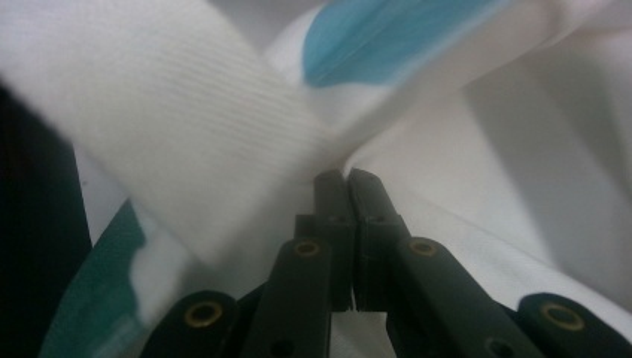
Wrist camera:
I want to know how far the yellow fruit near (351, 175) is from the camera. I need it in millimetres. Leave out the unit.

Not in this picture.

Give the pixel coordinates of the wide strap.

(172, 127)

